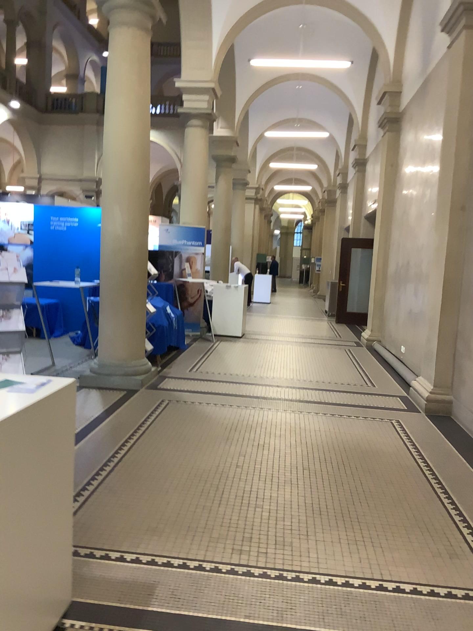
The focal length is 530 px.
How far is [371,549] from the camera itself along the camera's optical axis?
2.81m

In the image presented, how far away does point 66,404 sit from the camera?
2.02 metres

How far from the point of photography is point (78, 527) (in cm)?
282

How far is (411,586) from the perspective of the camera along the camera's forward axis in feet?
8.22

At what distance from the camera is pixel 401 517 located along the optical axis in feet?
10.4

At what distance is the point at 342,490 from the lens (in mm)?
3504

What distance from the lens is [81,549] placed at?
2621mm

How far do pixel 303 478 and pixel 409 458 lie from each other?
3.20 feet

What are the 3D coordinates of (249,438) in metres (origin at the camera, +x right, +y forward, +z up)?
(0.11, 4.41, -1.09)

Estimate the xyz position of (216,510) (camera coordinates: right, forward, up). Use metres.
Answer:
(-0.11, 3.15, -1.21)

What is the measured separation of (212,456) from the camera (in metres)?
4.01

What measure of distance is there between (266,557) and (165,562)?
51cm

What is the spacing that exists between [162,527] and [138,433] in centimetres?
152

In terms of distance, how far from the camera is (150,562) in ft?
8.44

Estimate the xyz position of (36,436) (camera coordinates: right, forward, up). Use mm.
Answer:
(-690, 1827, -443)
